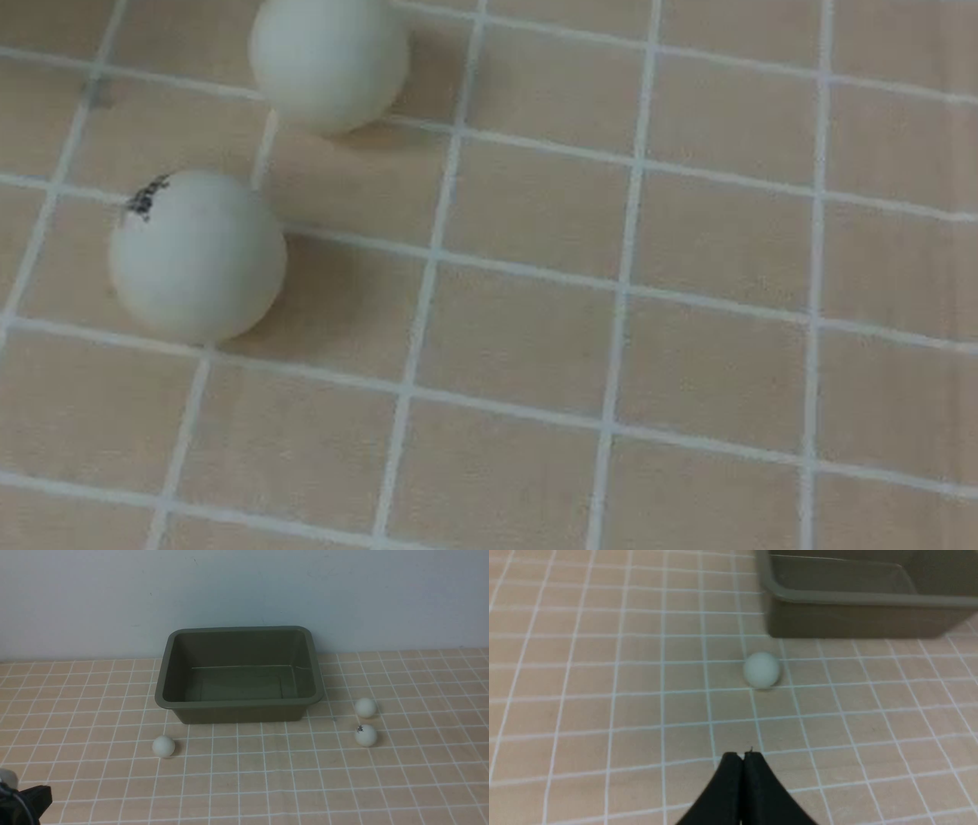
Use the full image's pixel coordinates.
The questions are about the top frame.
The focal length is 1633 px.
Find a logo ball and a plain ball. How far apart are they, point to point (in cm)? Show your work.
Logo ball: pixel (195, 258), depth ≈ 36.1 cm
Plain ball: pixel (325, 51), depth ≈ 39.6 cm
Gap in the image plane ≈ 5.7 cm
Depth gap = 39.6 − 36.1 = 3.5 cm
Total distance = √(gap in the image plane² + depth gap²) = √(5.7² + 3.5²) = 6.7 cm
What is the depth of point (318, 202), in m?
0.415
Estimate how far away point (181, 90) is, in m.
0.430
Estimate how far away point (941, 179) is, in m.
0.435
